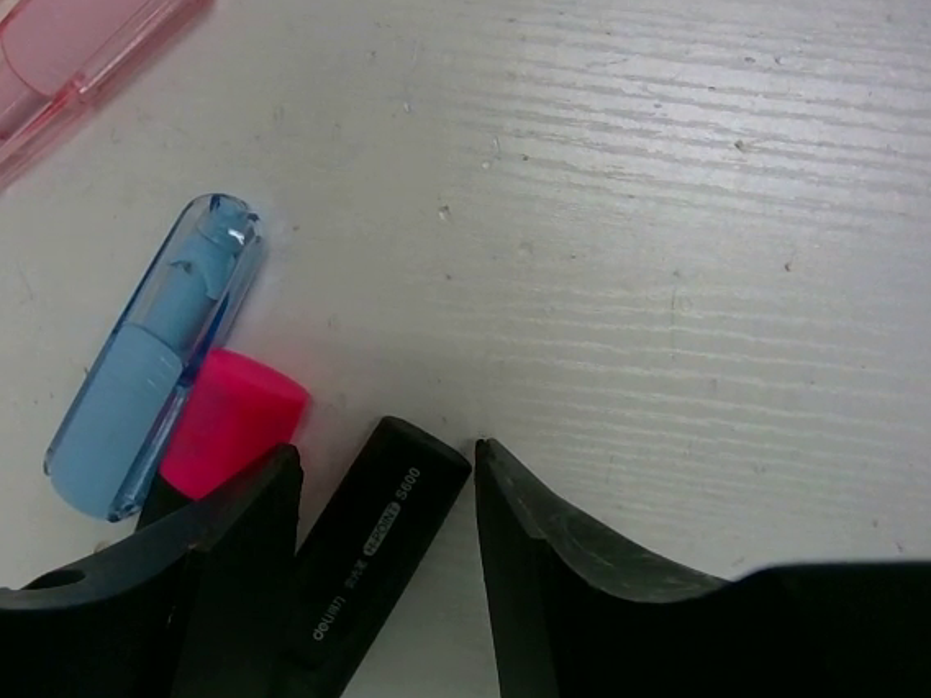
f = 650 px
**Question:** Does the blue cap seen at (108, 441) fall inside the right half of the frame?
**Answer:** No

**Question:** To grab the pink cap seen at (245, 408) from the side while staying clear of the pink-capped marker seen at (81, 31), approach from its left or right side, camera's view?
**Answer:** Right

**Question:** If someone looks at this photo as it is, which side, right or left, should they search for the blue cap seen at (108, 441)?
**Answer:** Left

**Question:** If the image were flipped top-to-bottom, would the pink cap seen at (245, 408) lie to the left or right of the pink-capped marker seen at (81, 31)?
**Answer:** Right

